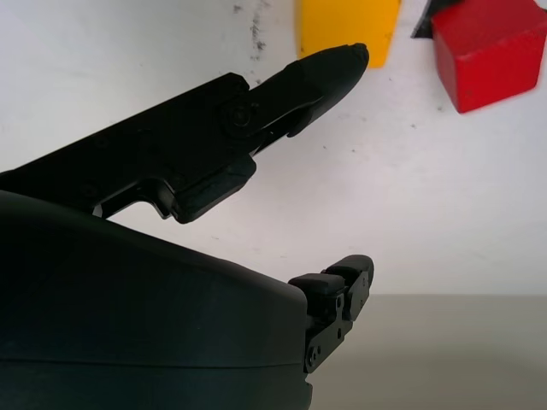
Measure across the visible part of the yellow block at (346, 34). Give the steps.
Actual size: about 5.0 cm
Opposite edges: (296, 34), (393, 34)
Apparent size = 393 - 296 = 97 px
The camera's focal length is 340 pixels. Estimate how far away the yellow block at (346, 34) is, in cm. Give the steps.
Distance = focal length * actual size / apparent size = 340 * 5.0 / 97 = 17.5 cm
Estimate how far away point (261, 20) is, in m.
0.213
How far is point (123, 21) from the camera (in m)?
0.214
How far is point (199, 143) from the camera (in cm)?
8.4
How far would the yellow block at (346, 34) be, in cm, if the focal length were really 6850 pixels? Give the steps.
Distance = focal length * actual size / apparent size = 6850 * 5.0 / 97 = 353.1 cm
